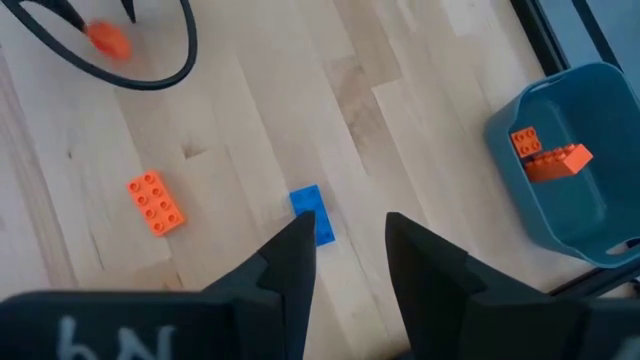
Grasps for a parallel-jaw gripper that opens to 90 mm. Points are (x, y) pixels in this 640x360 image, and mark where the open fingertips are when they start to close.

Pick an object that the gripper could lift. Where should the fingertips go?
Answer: [[135, 218], [182, 190]]

